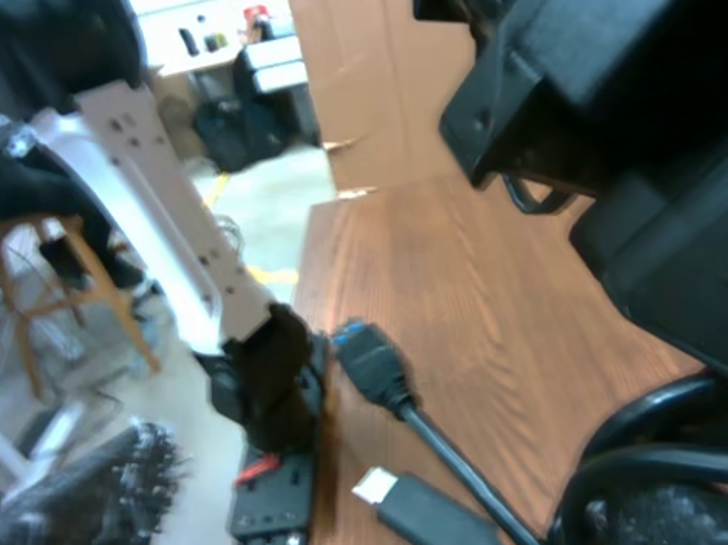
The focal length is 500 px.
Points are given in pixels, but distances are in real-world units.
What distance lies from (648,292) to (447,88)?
2.843 ft

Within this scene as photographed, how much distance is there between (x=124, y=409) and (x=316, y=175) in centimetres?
204.3

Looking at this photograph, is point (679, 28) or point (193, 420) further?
point (193, 420)

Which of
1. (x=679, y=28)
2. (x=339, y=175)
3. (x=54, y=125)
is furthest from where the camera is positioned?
(x=339, y=175)

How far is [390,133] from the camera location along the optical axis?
910 millimetres

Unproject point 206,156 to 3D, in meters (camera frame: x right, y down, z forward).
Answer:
(-1.203, -0.892, 3.912)

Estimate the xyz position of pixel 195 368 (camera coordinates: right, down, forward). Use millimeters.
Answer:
(-664, 379, 2027)

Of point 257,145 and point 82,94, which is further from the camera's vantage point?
point 257,145

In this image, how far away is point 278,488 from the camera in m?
0.442

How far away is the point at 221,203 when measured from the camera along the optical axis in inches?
136.44

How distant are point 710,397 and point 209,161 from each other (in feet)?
13.583

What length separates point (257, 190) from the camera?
11.518 feet

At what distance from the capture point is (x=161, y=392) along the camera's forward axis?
6.415 feet

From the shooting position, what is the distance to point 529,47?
0.062 meters

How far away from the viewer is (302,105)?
371.4 centimetres

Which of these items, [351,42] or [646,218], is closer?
[646,218]

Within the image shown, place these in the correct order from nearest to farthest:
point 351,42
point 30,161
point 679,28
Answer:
point 679,28
point 351,42
point 30,161

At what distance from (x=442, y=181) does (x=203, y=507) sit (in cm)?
119.4

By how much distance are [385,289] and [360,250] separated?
120 millimetres

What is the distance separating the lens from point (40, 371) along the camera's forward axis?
2.172 m

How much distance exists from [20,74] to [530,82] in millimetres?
329

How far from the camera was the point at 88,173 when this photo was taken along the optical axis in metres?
0.332

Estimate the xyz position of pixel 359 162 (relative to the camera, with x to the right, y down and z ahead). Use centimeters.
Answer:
(-0.7, -20.6, 94.0)
